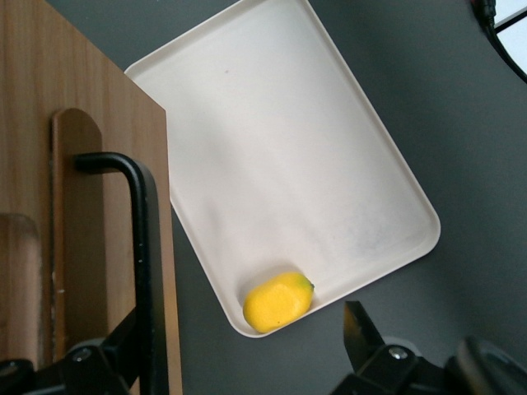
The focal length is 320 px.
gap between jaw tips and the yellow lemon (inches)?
About 7.5 inches
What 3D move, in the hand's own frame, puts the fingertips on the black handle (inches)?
Left 1.5 inches, then up 1.1 inches, then back 1.1 inches
